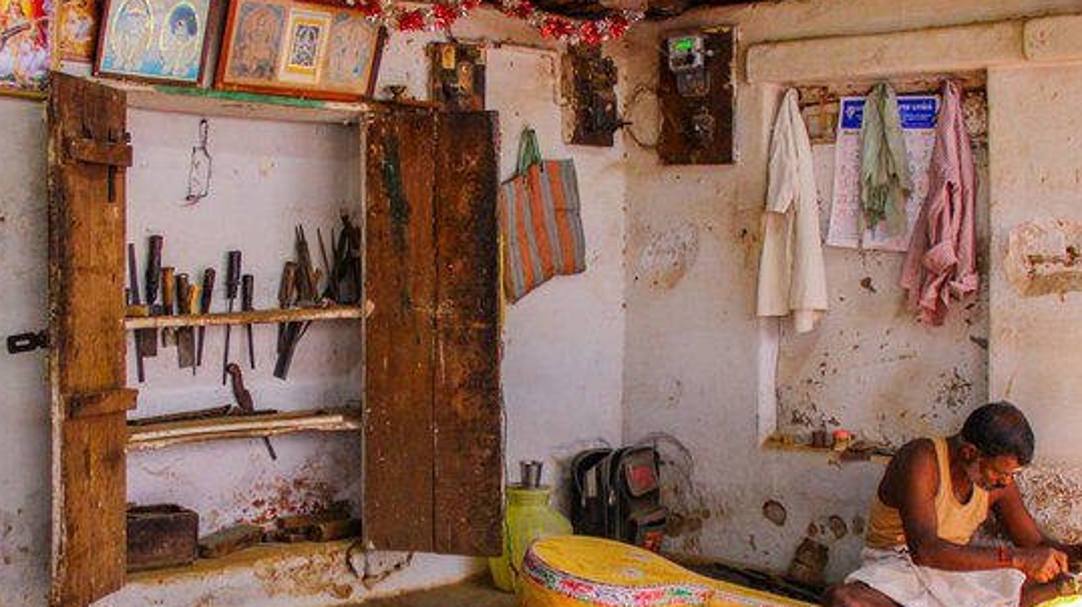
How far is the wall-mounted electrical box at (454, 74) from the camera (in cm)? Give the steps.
Edges: (457, 40), (457, 108)
Actual span ≈ 33.2 cm
Span in pixels = 108 − 40 = 68 px
Focal length ≈ 1470 px
Distance from the camera = focal length × actual span ÷ span in pixels = 1470 × 33.2 ÷ 68 = 717.7 cm
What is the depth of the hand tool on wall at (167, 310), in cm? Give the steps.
Edges: (169, 266), (167, 346)
Actual span ≈ 35.8 cm
Span in pixels = √((169 − 167)² + (346 − 266)²) = 80 px
Distance from the camera = focal length × actual span ÷ span in pixels = 1470 × 35.8 ÷ 80 = 657.8 cm
